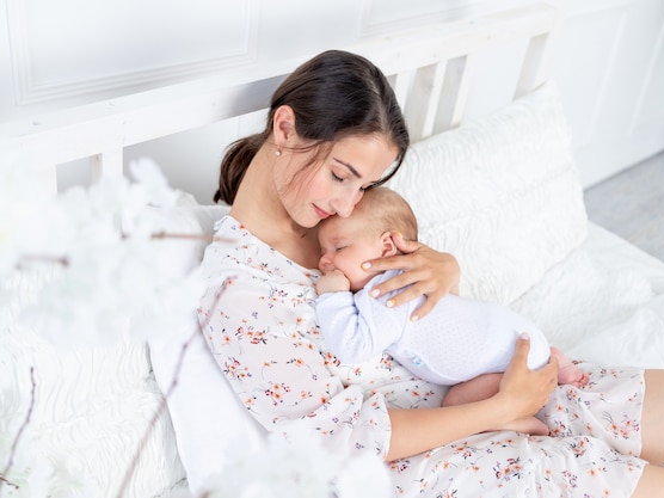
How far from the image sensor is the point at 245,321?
106cm

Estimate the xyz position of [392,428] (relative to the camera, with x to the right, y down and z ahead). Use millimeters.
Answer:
(88, 262, 1078)

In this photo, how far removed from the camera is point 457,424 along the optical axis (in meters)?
1.12

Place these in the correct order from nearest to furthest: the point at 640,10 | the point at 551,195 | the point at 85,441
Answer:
the point at 85,441
the point at 551,195
the point at 640,10

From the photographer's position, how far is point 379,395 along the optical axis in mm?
1126

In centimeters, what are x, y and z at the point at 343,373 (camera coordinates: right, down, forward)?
(2, 20, 116)

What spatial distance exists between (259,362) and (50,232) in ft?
2.55

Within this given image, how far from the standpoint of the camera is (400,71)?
1.44m

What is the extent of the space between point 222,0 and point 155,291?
1138 millimetres

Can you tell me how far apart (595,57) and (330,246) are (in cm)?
179

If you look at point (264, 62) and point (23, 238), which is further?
point (264, 62)

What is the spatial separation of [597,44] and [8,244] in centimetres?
260

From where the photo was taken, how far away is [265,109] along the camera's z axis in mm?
1272

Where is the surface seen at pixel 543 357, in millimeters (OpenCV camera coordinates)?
(361, 185, 1251)

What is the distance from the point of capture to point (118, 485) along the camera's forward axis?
1.04 m

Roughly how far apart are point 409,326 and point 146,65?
0.65m

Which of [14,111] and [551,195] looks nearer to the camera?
[14,111]

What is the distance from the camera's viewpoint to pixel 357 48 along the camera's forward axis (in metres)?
1.35

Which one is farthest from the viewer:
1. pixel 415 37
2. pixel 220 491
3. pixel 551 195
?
pixel 551 195

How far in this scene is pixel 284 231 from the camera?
48.0 inches

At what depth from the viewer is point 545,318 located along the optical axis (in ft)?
5.40

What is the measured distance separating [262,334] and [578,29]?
1827 millimetres

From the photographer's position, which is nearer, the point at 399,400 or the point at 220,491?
the point at 220,491
